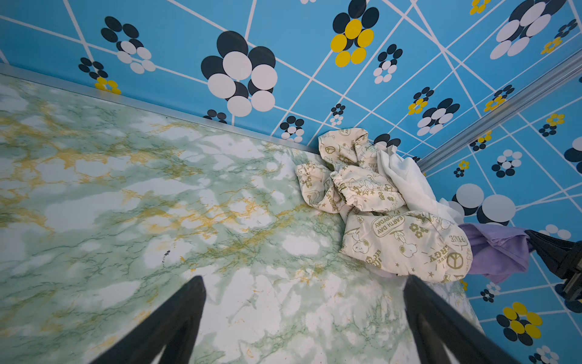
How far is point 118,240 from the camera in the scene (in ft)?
0.904

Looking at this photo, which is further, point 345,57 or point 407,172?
point 407,172

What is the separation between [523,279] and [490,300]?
10.8 centimetres

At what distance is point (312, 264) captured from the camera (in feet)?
1.344

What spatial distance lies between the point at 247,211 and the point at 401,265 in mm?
335

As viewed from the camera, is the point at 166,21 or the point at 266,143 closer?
the point at 166,21

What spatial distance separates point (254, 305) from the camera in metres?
0.319

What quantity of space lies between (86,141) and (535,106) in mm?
1055

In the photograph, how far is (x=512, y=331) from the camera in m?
0.562

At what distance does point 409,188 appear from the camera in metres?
0.544

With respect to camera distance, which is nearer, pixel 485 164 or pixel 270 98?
pixel 270 98

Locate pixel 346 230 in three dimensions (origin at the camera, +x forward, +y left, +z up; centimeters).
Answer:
(46.4, -10.1, -12.8)

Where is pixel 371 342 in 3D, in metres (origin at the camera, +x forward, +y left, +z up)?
(0.384, -0.129, -0.304)

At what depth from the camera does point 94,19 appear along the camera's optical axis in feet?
1.019

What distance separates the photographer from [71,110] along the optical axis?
12.72 inches

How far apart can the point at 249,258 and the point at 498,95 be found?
793 mm

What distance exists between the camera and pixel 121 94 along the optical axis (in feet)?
1.318

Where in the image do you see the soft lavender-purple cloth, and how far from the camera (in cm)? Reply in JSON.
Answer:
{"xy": [498, 252], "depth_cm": 41.6}
